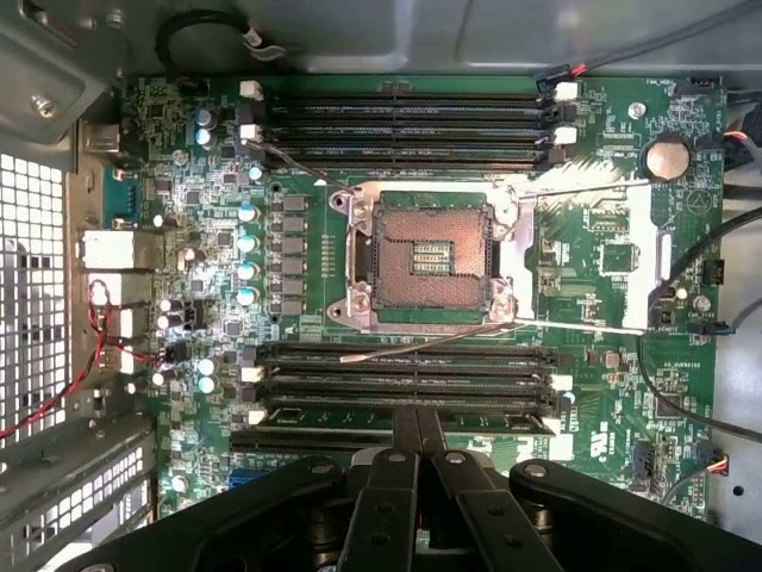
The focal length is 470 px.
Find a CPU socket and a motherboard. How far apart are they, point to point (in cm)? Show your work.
CPU socket: at (425, 260), depth ≈ 23.4 cm
Motherboard: at (594, 404), depth ≈ 23.4 cm
Difference across the image ≈ 11.2 cm
Depth difference = 23.4 - 23.4 = 0.0 cm
Straight-line distance = √(difference across the image² + depth difference²) = √(11.2² + 0.0²) = 11.2 cm
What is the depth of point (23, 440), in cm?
18.4
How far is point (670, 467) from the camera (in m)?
0.234
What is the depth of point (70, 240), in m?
0.207
